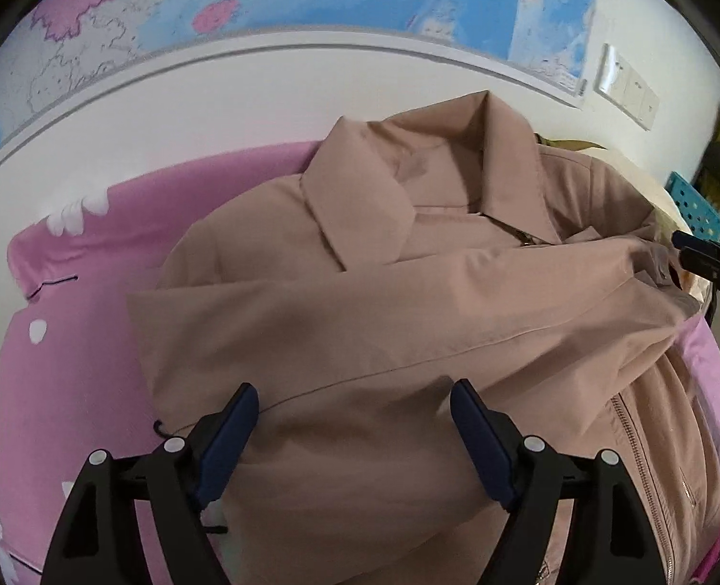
- Depth reading at pixel column 484, row 156? Answer in a sentence.
- It's roughly 21.4 cm from the lens.
- How far is pixel column 439, row 64 to pixel column 500, row 217? Tell me briefly.
- About 14.9 cm apart.
- Can you estimate how far pixel column 484, row 156 is from pixel column 296, row 156? Tell me briefly.
- Just about 15.6 cm.
- How far away does pixel column 439, row 64 sit from the point where this was shot? Tell me briefly.
- 19.7 cm, roughly.
